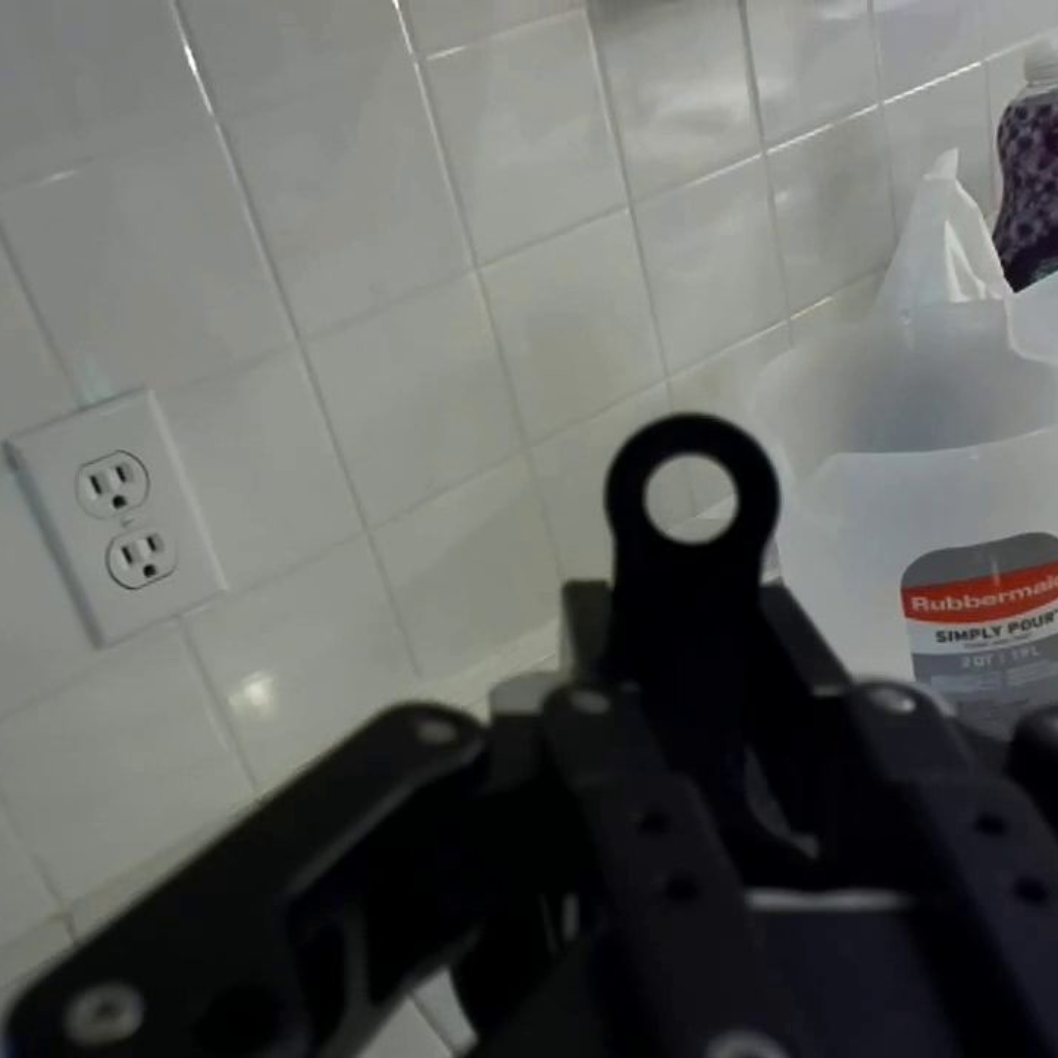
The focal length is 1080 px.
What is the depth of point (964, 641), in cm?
33.7
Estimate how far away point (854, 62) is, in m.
0.710
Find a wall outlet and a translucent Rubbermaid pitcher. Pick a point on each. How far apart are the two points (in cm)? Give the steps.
Wall outlet: pixel (96, 460), depth ≈ 50.9 cm
Translucent Rubbermaid pitcher: pixel (951, 423), depth ≈ 42.5 cm
Gap in the image plane ≈ 36.8 cm
Depth gap = 50.9 - 42.5 = 8.4 cm
Distance = √(gap in the image plane² + depth gap²) = √(36.8² + 8.4²) = 37.7 cm
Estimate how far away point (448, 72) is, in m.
0.556
